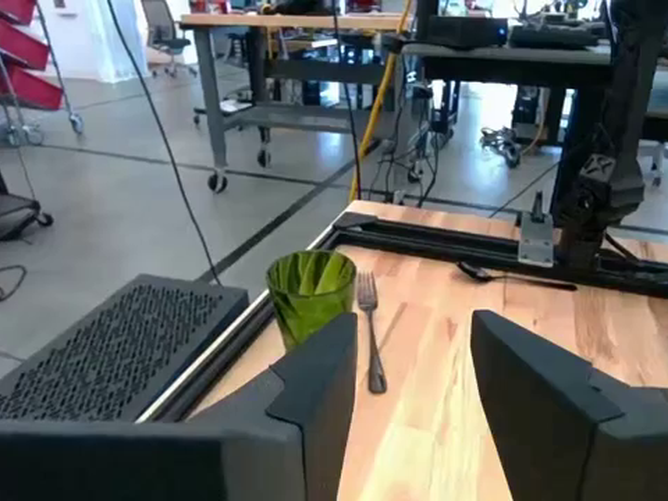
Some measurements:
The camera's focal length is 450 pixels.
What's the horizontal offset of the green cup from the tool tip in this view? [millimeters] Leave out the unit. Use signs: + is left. 85
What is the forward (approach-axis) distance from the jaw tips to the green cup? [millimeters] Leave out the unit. 356
